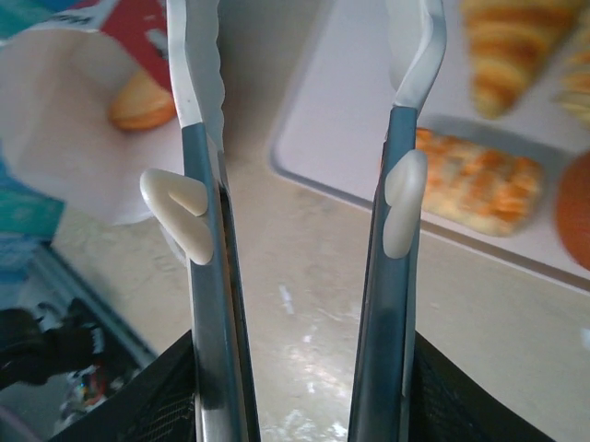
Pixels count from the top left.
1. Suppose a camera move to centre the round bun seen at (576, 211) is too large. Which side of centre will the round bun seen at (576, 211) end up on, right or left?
left
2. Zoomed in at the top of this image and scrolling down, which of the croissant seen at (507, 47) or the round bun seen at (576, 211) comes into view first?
the croissant
